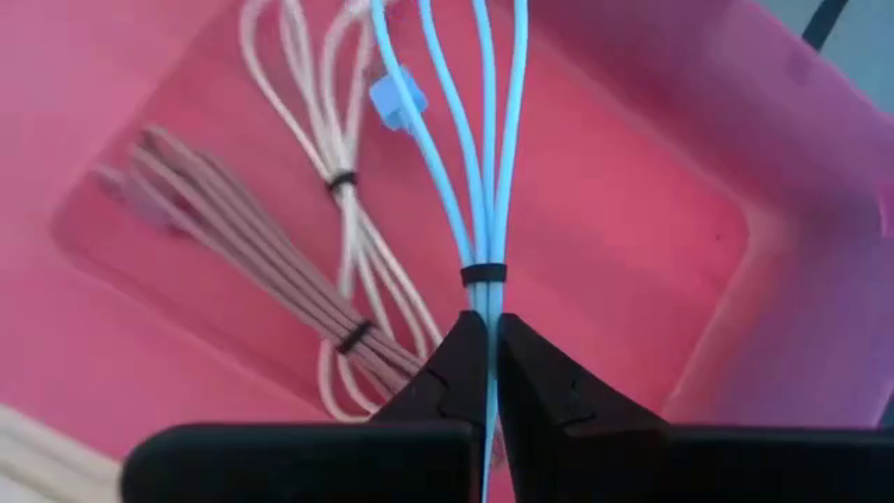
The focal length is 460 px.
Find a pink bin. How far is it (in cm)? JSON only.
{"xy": [703, 231], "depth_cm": 20.1}
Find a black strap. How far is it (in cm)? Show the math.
Position in the image: (482, 273)
Edges: (461, 276), (505, 271)
Size in pixels = √((505 − 461)² + (276 − 271)²) = 44 px
Physical size ≈ 1.1 cm
Depth = focal length × physical size ÷ size in pixels = 460 × 1.1 ÷ 44 = 11.5 cm
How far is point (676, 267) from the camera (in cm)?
19.7
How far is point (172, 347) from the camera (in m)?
0.159
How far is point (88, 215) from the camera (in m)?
0.156
